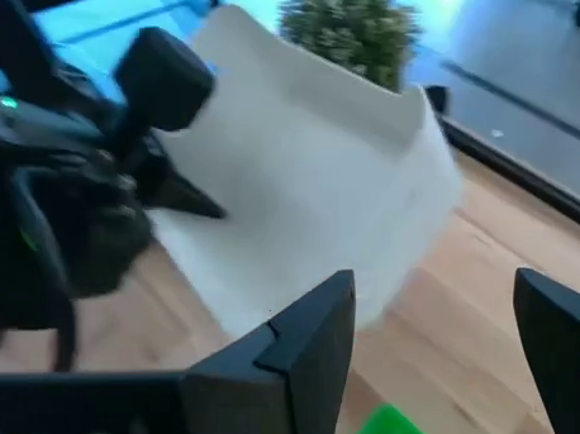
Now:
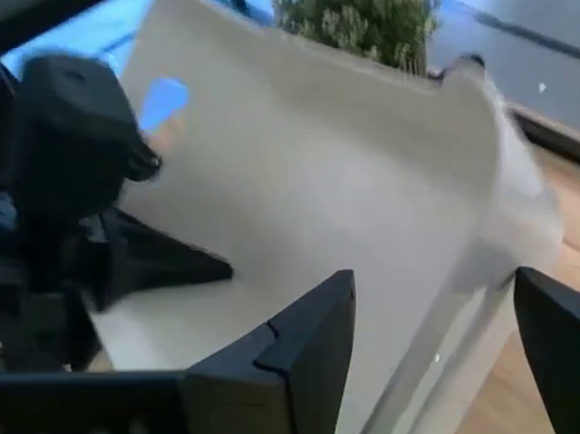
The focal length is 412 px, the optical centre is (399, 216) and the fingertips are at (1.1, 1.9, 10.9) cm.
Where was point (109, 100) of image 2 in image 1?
[199, 63]
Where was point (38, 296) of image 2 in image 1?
[119, 176]
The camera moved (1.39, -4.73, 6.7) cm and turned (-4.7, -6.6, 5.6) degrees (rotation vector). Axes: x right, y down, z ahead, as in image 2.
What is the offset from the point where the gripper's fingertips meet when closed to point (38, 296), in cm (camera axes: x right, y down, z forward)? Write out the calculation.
Match in image 1: (119, 176)
Lens distortion: small
Corrected for the turn = (119, 176) rotated by (4.7, 6.6, -5.6) degrees = (178, 169)
Shift in x = 178 - 38 = 140 px
Pixels from centre = 178 - 399 = -221 px
Depth = (focal length * move right - pixels from centre * move ahead) / shift = (412 * 1.39 - (-221) * 6.7) / 140 = (572.68 - (-1480.7)) / 140 = 2053.38 / 140 = 14.7 cm
Right of the camera ~ -13.1 cm
Down from the camera ~ 2.9 cm
From the fingertips = (right, down, depth) - fingertips = (-13.1, 2.9, 14.7) - (1.1, 1.9, 10.9) = (-14.2, 1.0, 3.8) cm
Would closing now pinch that exact spot? no
